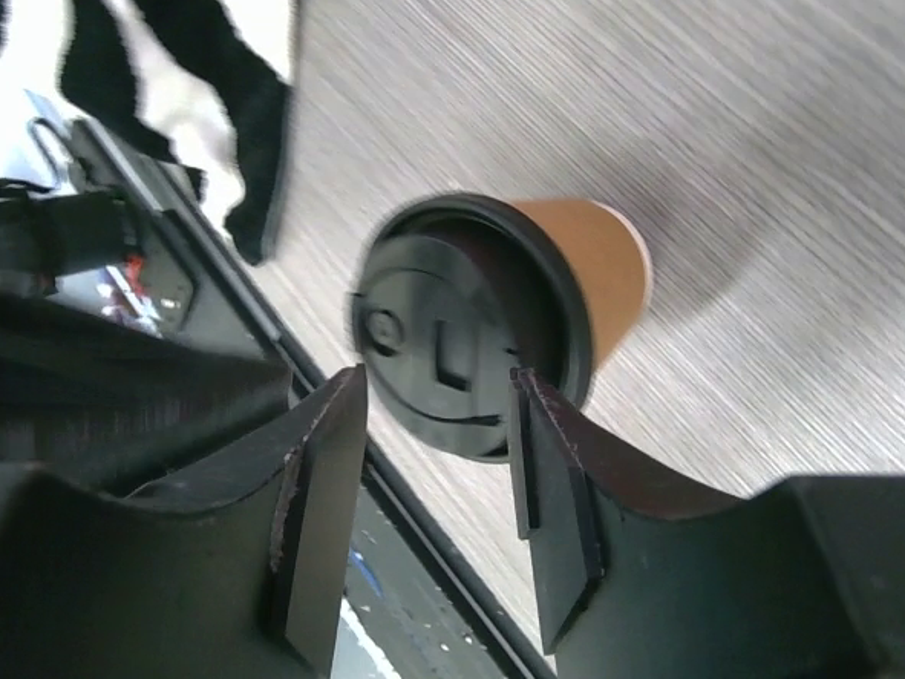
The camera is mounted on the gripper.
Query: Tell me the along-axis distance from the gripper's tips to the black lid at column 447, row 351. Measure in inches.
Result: Approx. 0.8in.
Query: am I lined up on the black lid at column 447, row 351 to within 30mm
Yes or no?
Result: Yes.
